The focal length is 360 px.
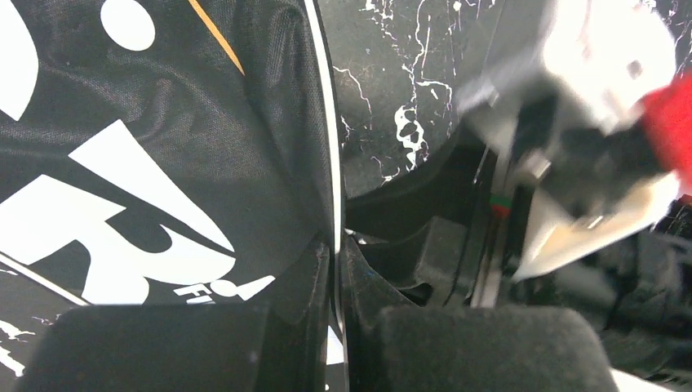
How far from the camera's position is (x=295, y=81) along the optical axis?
0.724ft

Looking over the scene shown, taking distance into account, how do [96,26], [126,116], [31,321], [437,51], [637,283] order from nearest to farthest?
1. [637,283]
2. [96,26]
3. [126,116]
4. [31,321]
5. [437,51]

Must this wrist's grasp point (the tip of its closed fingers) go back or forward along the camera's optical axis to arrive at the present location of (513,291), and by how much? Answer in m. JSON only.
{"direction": "back", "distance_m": 0.029}

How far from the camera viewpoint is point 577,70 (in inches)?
2.66

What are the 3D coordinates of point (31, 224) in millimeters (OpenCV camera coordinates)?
(-173, 14, 196)

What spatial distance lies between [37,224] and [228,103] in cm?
12.7

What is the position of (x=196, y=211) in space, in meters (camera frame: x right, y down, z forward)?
(-0.093, 0.007, 0.230)

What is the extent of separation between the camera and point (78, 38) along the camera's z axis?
0.564 feet

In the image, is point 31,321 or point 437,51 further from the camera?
point 437,51

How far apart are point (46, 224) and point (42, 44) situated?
0.318 feet

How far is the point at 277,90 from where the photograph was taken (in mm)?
220

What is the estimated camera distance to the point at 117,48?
0.180 m

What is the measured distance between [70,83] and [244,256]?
144 mm

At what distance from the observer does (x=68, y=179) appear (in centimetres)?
19.4

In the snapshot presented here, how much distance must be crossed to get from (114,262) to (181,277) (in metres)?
0.042

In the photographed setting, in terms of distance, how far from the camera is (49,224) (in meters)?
0.199

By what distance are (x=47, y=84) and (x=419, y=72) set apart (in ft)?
0.764

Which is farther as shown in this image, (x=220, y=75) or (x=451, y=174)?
(x=220, y=75)

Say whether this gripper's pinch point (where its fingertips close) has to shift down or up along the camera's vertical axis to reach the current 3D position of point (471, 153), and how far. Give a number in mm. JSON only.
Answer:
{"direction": "up", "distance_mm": 35}

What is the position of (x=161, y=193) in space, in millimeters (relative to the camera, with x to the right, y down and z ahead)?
(-109, -4, 218)

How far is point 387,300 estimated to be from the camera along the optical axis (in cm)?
8.0

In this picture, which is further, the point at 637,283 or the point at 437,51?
the point at 437,51

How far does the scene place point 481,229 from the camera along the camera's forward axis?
12.0 centimetres

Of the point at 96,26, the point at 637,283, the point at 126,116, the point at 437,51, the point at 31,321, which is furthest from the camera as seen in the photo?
the point at 437,51

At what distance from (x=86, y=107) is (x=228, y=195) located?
0.090 m

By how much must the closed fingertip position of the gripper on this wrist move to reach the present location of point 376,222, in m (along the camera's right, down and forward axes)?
(0.021, -0.006, 0.034)

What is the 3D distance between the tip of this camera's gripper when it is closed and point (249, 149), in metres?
0.108
